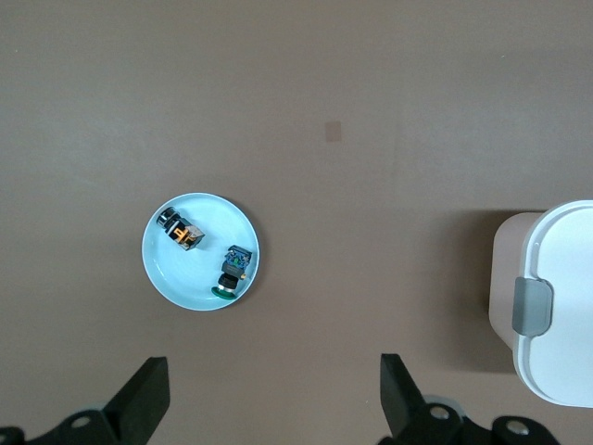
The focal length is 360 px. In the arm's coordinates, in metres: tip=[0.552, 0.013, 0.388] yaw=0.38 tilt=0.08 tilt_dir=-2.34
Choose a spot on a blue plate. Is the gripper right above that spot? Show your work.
Blue plate: pixel (183, 275)
Spot straight below the gripper: (311, 236)
Offset right in the picture ≈ -0.204 m
Offset up in the picture ≈ -0.062 m
Picture right, in the arm's axes = (cos(yaw), sin(yaw)) = (cos(0.38), sin(0.38)) = (0.929, 0.371)
Picture up, in the arm's axes = (-sin(yaw), cos(yaw)) = (-0.371, 0.929)
Move = offset right * picture right + offset up * picture up = -0.204 * (0.929, 0.371) + (-0.062) * (-0.371, 0.929) = (-0.167, -0.133) m
Goal = tip + move = (0.552, 0.013) + (-0.167, -0.133) = (0.385, -0.120) m
Length of the move = sqrt((-0.167)^2 + (-0.133)^2) = 0.213 m
Lined up (within 0.02 m)? 0.213 >= 0.02, so no
